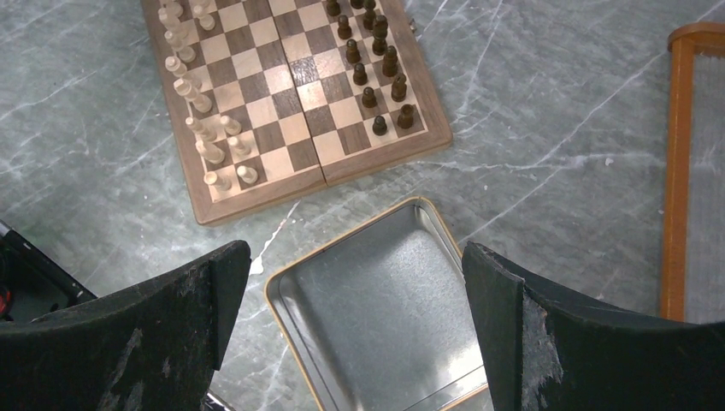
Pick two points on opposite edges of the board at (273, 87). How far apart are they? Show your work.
Actual size ≈ 28.7 cm
Opposite edges: (169, 114), (420, 50)
Apparent size = √((420 - 169)² + (114 - 50)²) = 259 px
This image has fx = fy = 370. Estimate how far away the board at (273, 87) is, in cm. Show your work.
Distance from the camera = focal length · actual size / apparent size = 370 · 28.7 / 259 = 41.0 cm
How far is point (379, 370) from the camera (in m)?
0.380
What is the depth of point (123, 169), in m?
0.428
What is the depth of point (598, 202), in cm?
40.4
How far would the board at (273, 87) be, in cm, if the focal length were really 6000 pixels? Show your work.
Distance from the camera = focal length · actual size / apparent size = 6000 · 28.7 / 259 = 664.9 cm
